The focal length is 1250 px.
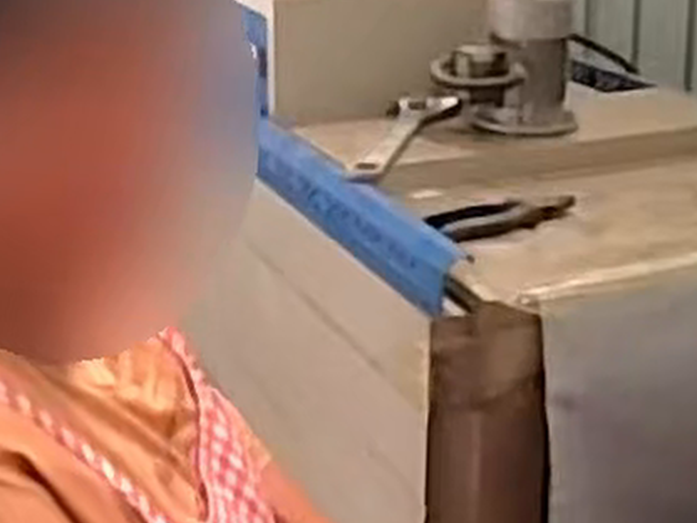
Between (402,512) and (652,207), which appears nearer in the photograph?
(402,512)

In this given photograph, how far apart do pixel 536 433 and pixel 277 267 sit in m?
0.405

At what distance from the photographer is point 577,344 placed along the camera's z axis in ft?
4.071

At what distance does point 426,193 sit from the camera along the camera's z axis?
1.678 metres

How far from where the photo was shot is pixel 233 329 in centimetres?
163.0

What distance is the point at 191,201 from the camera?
79.5 cm

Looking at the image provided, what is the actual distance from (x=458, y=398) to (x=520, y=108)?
0.530 meters

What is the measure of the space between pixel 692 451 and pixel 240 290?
58.0 cm

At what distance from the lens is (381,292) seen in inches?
53.52

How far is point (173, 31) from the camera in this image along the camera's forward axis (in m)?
0.765

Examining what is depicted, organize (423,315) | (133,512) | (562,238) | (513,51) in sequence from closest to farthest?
(133,512)
(423,315)
(562,238)
(513,51)

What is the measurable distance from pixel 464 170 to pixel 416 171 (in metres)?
0.066

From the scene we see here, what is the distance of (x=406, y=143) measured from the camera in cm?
163.8

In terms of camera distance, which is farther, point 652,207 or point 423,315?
point 652,207

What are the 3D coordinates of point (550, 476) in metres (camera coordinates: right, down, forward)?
(0.207, 0.220, 1.324)

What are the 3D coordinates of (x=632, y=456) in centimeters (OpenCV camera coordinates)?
(29.4, 20.0, 133.2)

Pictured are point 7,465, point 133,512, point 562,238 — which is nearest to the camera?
point 7,465

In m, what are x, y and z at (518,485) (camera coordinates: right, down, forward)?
(0.175, 0.228, 1.324)

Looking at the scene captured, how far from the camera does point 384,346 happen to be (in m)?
1.364

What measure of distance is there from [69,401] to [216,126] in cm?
19.0

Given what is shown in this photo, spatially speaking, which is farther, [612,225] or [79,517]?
[612,225]

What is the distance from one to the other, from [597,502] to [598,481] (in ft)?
0.076

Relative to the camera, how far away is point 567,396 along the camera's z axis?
1.270 metres
